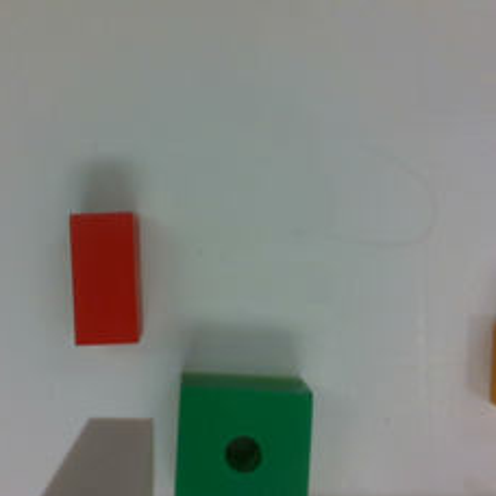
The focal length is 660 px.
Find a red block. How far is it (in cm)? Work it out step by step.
Location: (105, 277)
Endpoints: (103, 213), (108, 341)
Span in the image = √((108 - 103)² + (341 - 213)²) = 128 px
Actual span ≈ 5.8 cm
Distance from the camera = focal length · actual span / span in the image = 660 · 5.8 / 128 = 29.9 cm
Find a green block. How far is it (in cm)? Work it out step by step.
Location: (246, 425)
Endpoints: (180, 444), (310, 450)
Span in the image = √((310 - 180)² + (450 - 444)²) = 130 px
Actual span ≈ 5.9 cm
Distance from the camera = focal length · actual span / span in the image = 660 · 5.9 / 130 = 30.0 cm
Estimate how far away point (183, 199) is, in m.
0.32
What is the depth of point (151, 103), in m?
0.32
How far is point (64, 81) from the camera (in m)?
0.32
